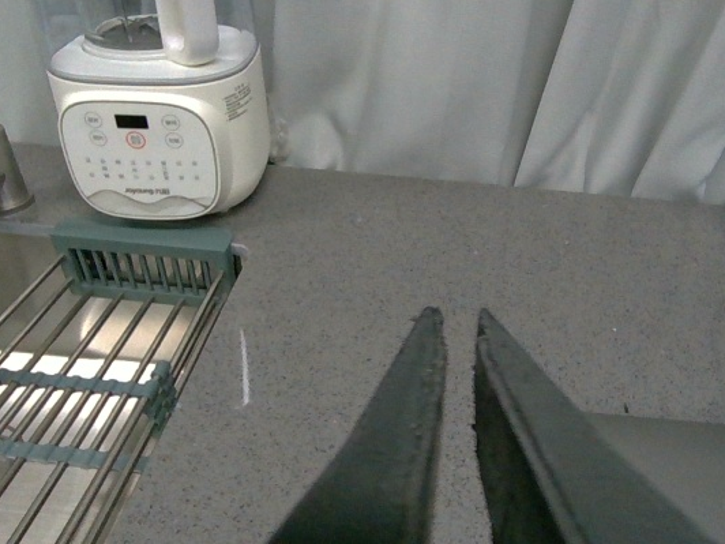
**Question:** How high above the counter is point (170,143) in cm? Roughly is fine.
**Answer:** About 11 cm.

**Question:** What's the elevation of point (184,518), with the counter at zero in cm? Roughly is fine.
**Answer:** About 0 cm.

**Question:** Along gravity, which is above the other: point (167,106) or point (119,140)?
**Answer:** Point (167,106).

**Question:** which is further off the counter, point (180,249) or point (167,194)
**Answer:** Point (167,194).

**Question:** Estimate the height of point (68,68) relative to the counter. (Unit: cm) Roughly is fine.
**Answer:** About 17 cm.

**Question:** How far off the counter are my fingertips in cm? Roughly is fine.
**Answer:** About 28 cm.

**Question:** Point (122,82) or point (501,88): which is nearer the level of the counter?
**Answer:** Point (501,88).

